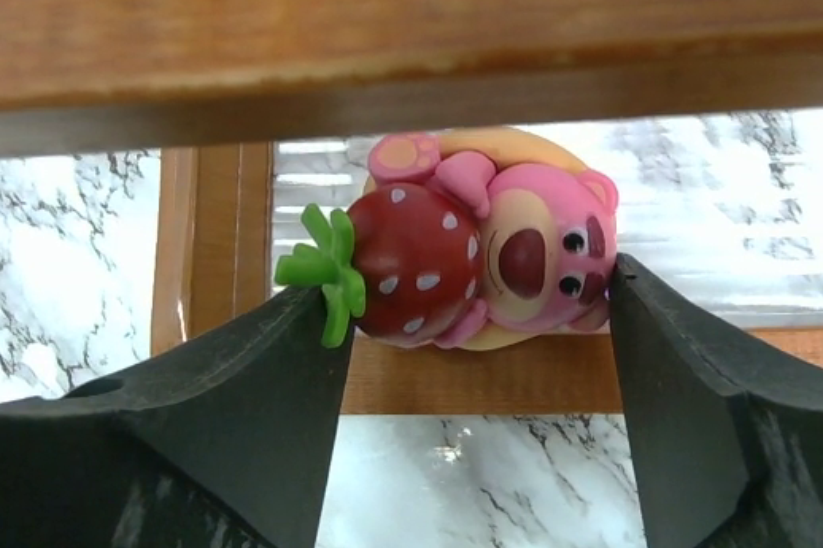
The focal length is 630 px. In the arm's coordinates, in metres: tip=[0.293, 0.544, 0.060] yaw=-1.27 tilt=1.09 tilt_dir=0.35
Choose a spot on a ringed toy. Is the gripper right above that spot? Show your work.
Ringed toy: at (475, 242)
Spot straight below the gripper: (480, 271)
Offset right in the image ≈ 0.003 m
Offset up in the image ≈ 0.003 m
Image right, in the arm's axes = (cos(yaw), sin(yaw)) = (cos(-1.27), sin(-1.27)) = (0.296, -0.955)
Image up, in the arm's axes = (-sin(yaw), cos(yaw)) = (0.955, 0.296)
Move = offset right * image right + offset up * image up = 0.003 * (0.296, -0.955) + 0.003 * (0.955, 0.296) = (0.004, -0.002) m
New position = tip + move = (0.293, 0.544) + (0.004, -0.002) = (0.297, 0.542) m
Length of the move = sqrt(0.004^2 + (-0.002)^2) = 0.004 m
Lined up (within 0.02 m)? 0.004 < 0.02, so yes
